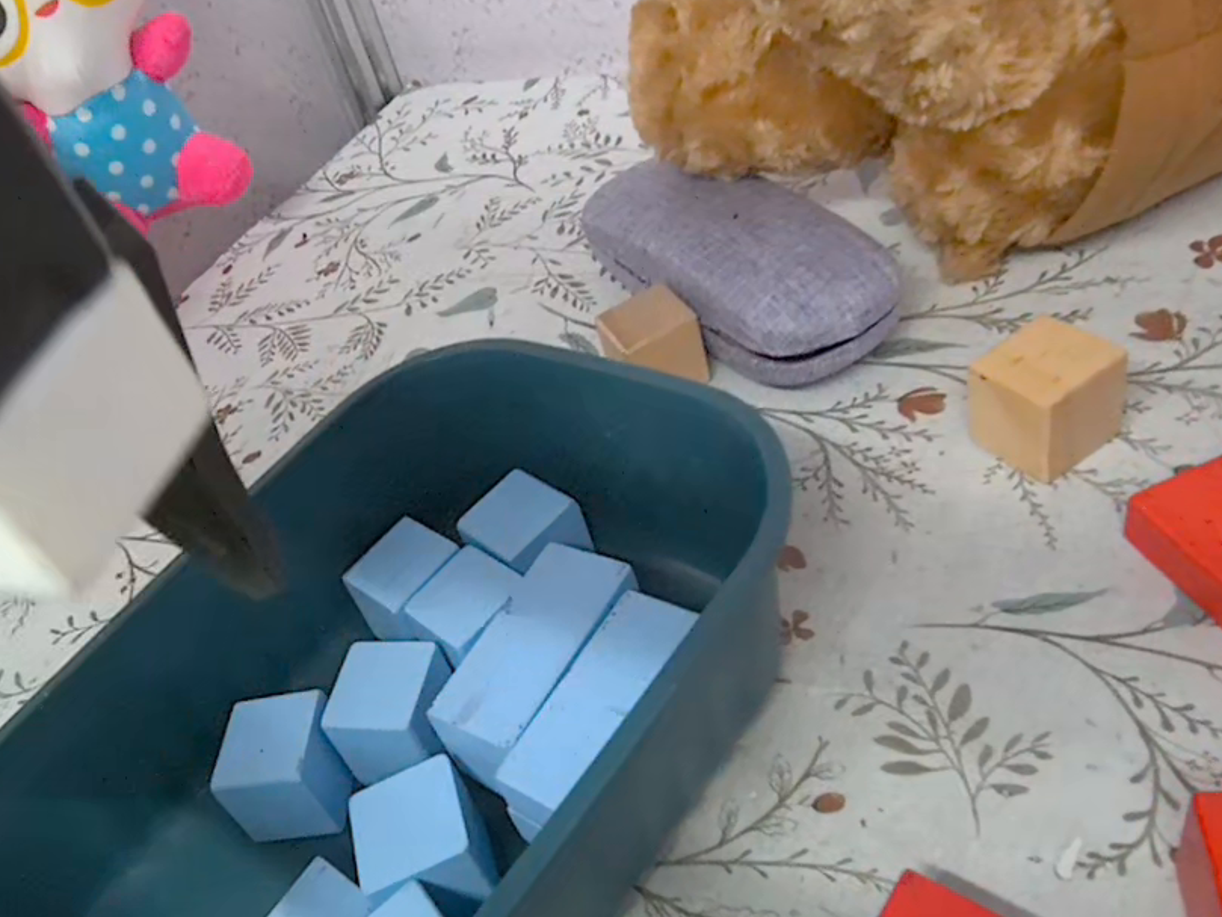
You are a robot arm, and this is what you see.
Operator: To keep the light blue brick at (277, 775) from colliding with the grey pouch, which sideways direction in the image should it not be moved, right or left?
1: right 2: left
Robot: 1
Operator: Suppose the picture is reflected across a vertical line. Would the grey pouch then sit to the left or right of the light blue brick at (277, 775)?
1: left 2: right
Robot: 1
